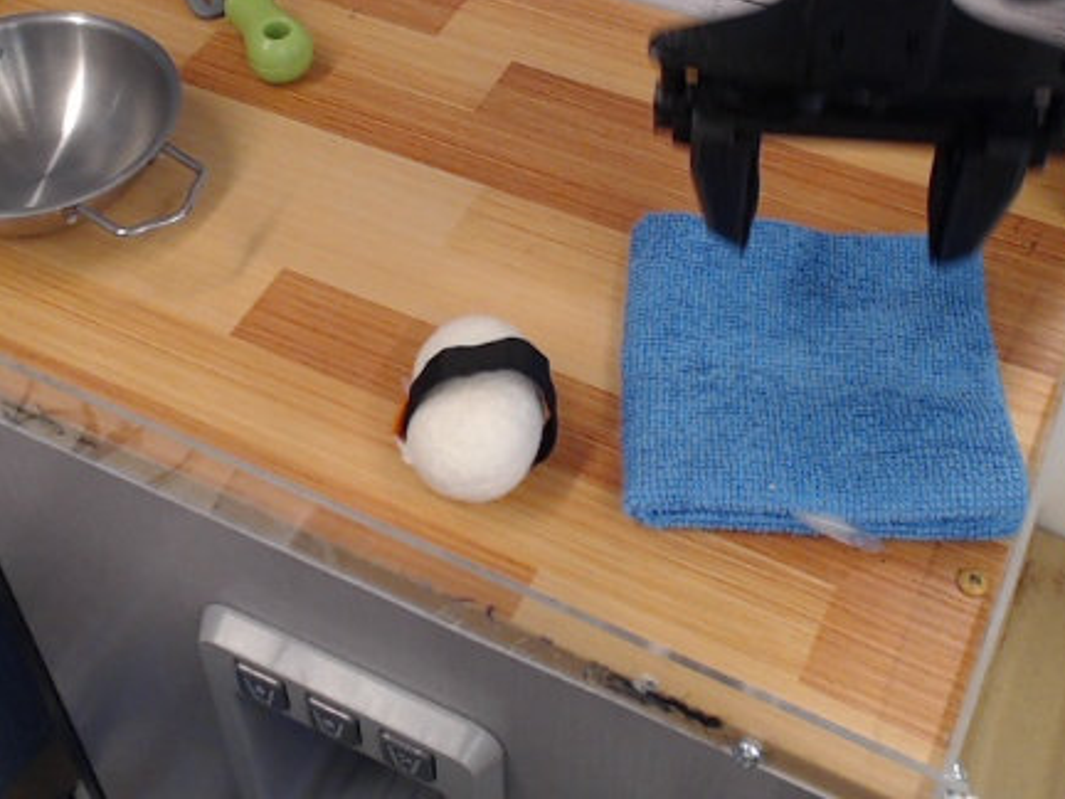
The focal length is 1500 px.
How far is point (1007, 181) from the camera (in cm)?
36.5
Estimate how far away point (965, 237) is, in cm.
38.5
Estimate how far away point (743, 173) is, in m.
0.380
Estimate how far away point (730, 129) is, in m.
0.370
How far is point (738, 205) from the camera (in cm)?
39.0
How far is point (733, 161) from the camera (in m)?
0.377
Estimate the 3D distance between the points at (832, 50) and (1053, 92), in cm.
5.4
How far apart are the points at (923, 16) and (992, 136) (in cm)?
4.4
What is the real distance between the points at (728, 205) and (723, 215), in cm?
0.5
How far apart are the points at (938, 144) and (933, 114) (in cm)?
0.8
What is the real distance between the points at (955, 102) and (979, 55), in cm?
1.8
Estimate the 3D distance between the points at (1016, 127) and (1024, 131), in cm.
0.2
